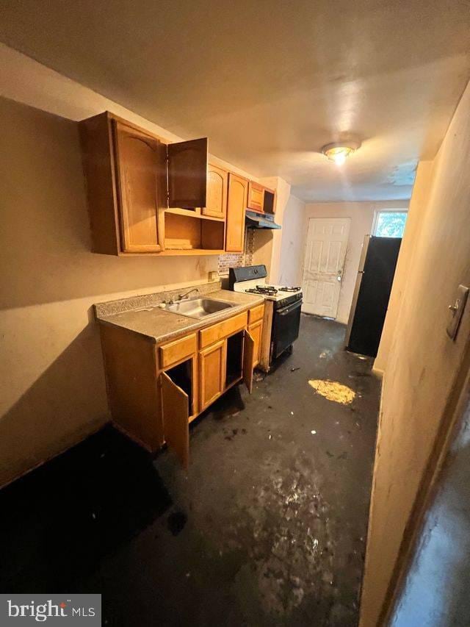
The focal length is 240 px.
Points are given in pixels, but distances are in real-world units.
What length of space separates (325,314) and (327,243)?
1.47m

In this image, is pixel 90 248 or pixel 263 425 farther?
pixel 263 425

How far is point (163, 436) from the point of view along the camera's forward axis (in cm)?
171

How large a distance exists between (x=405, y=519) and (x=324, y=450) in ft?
4.19

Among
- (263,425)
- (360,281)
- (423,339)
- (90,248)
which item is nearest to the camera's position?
(423,339)

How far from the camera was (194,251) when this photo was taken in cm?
212

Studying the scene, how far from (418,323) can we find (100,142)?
2.05m

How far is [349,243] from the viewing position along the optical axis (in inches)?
184

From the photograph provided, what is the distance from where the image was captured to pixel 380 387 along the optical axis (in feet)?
8.93

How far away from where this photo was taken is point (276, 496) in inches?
58.9

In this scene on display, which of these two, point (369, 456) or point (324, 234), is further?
point (324, 234)

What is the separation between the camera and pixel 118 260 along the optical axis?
185cm

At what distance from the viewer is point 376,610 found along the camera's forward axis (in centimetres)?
78

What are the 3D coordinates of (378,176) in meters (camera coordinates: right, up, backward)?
(1.77, 1.69, -2.99)

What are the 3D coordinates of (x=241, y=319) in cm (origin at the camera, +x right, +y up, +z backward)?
(7, -6, -236)

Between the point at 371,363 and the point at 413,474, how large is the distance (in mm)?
2884

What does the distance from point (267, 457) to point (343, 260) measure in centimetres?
415

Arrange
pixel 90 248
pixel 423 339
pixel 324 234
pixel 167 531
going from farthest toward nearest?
pixel 324 234
pixel 90 248
pixel 167 531
pixel 423 339

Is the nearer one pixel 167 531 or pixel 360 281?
pixel 167 531

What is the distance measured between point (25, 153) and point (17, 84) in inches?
12.6

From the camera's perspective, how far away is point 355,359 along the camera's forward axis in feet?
11.1

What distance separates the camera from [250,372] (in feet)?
7.75

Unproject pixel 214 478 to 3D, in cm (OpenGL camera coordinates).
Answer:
(-13, -109, -160)
